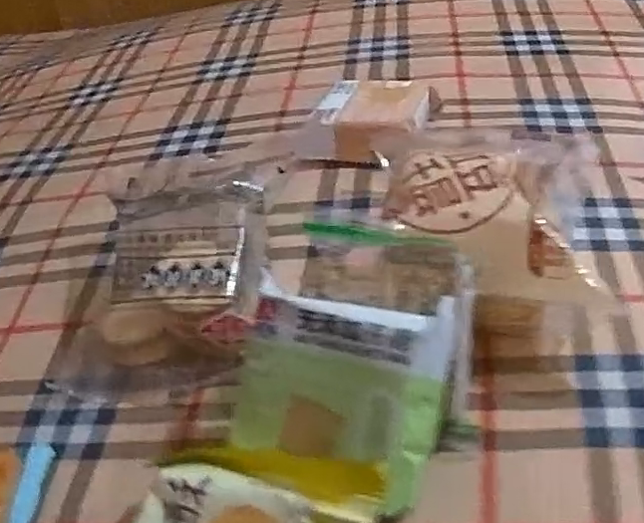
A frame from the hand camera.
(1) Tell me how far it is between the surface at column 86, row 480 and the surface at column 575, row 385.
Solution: ~6.5 inches
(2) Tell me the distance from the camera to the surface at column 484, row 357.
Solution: ~9.6 inches
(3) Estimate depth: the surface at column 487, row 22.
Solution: ~18.9 inches
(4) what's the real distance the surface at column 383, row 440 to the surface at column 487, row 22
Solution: ~14.7 inches
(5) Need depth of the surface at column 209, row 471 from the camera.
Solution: ~7.7 inches
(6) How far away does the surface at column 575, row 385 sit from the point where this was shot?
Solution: ~8.9 inches
